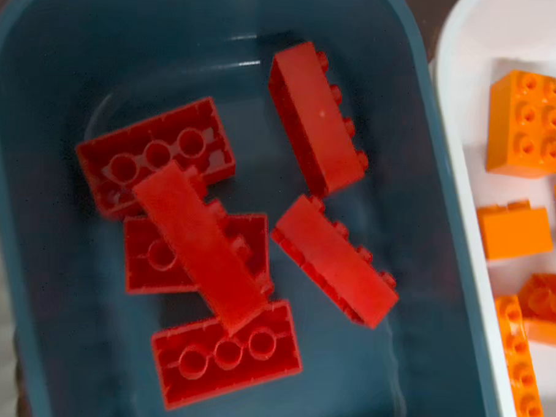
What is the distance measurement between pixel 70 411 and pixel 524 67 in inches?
10.98

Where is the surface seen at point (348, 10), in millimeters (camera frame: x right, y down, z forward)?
(31, -78, 187)

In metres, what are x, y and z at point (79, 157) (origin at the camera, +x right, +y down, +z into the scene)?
(-0.087, -0.020, 0.190)

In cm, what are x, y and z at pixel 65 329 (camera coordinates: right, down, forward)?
(-8.2, 4.4, 15.7)

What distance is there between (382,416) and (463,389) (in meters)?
0.059

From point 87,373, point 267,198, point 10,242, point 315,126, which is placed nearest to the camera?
point 10,242

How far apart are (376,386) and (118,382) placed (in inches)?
5.10

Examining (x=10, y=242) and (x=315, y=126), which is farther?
(x=315, y=126)

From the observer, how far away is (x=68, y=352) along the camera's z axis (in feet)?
0.509

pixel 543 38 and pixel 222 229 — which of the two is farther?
pixel 543 38

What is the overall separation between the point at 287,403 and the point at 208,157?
122 mm

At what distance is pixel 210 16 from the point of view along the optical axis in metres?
0.195

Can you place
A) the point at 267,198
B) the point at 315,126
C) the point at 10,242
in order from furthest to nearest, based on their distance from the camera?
the point at 267,198 → the point at 315,126 → the point at 10,242

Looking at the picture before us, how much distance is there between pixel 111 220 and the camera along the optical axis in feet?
0.686

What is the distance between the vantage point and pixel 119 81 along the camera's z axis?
0.697ft

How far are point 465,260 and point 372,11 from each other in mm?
102

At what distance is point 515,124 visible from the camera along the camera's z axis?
8.69 inches

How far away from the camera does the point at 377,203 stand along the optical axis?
0.710ft

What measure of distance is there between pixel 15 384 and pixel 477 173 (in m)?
0.256

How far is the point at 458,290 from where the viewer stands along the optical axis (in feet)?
0.526

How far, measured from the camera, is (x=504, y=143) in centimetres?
22.3

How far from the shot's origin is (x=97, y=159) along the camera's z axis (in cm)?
19.7
